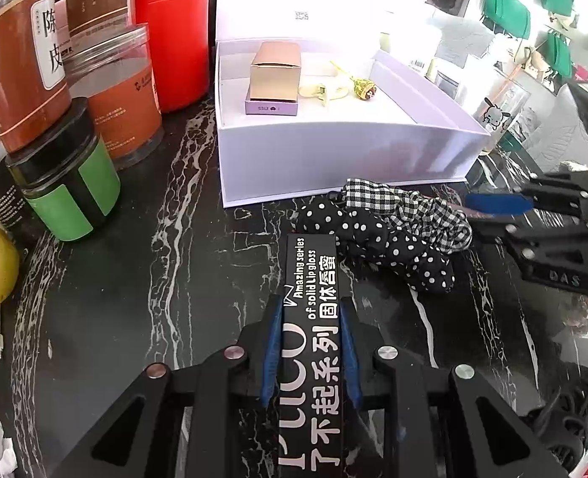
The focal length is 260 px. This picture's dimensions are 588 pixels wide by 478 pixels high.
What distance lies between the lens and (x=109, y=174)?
0.460ft

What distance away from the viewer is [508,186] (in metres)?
0.222

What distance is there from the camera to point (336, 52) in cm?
27.6

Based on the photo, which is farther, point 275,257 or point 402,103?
point 402,103

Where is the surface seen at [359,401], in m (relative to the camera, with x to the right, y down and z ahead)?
(0.019, 0.049, 0.065)

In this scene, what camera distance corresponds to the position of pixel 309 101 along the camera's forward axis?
0.251 metres

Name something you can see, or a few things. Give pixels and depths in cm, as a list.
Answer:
- white box (342,152): 15.1 cm
- black lip gloss box (312,313): 10.9 cm
- black marble table (140,287): 12.7 cm

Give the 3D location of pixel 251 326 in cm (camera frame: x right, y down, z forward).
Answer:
(-1.7, 3.4, 9.6)

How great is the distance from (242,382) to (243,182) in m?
0.115

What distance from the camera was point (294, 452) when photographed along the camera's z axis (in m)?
0.074

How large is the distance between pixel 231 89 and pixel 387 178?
0.206m

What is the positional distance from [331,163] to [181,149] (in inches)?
5.05

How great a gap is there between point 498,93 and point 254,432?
0.337 m

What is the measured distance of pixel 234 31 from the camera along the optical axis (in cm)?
23.3

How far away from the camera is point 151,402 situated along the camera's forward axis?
0.053 metres

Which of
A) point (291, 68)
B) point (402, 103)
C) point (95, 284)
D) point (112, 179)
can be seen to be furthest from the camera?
point (402, 103)

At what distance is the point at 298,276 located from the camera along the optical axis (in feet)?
0.393

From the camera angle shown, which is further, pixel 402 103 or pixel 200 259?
pixel 402 103
